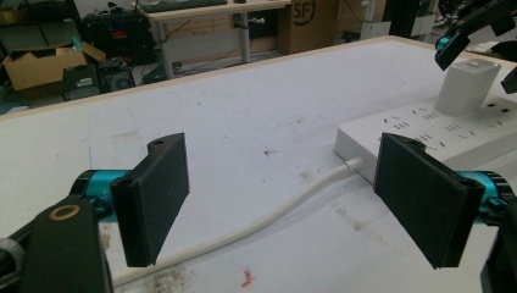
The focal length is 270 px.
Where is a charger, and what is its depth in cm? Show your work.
Position in the image: (466, 86)
Edges: (457, 116), (478, 58)
Apparent span = √((478 - 457)² + (116 - 58)²) = 62 px
Actual span ≈ 6.1 cm
Depth = focal length × actual span / apparent span = 270 × 6.1 / 62 = 26.6 cm
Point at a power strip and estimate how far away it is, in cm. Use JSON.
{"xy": [427, 131], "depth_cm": 25.7}
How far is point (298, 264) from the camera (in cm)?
18.2
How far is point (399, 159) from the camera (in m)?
0.093
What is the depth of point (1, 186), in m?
0.257
